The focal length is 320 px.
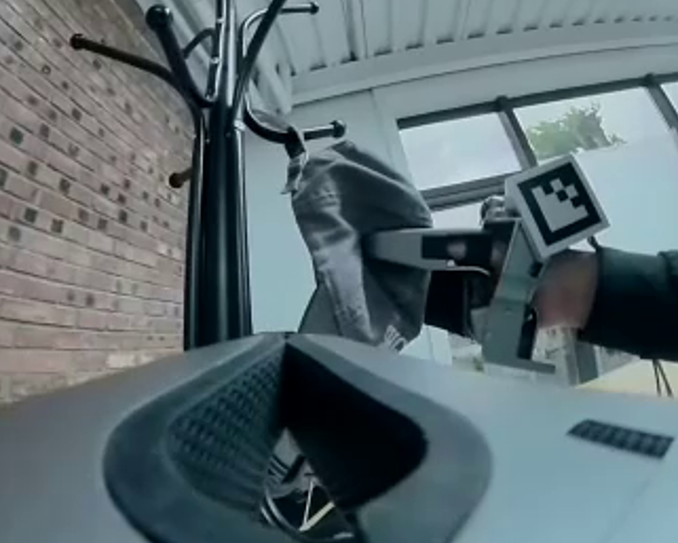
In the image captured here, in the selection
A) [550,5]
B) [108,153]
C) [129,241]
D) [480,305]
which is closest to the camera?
[480,305]

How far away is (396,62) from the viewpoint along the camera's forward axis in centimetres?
188.0

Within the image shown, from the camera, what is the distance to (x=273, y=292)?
1.924 metres

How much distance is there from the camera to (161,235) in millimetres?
1135

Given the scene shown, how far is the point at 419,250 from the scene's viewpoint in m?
0.252

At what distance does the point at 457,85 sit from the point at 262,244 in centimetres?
174.8

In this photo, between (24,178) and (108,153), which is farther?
(108,153)

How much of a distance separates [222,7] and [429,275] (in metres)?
0.415

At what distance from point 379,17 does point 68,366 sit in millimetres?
2283

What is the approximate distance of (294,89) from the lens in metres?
1.946

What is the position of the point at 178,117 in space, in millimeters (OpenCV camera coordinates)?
(-757, -708, 1252)

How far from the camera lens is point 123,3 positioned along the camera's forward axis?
786 millimetres

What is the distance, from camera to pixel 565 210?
0.207 m

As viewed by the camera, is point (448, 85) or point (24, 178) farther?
point (448, 85)

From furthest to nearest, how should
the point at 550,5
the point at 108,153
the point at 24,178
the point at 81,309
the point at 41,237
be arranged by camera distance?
1. the point at 550,5
2. the point at 108,153
3. the point at 81,309
4. the point at 41,237
5. the point at 24,178

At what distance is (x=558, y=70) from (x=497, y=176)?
3.194 ft

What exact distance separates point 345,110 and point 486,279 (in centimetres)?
205.8

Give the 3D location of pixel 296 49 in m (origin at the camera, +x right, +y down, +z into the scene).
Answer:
(-0.243, -1.446, 1.738)

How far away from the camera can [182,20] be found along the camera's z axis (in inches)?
40.45

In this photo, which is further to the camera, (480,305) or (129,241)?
(129,241)

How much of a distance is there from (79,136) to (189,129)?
735 mm

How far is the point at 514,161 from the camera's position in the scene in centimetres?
206.9

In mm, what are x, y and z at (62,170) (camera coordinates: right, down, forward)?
(-763, -240, 649)
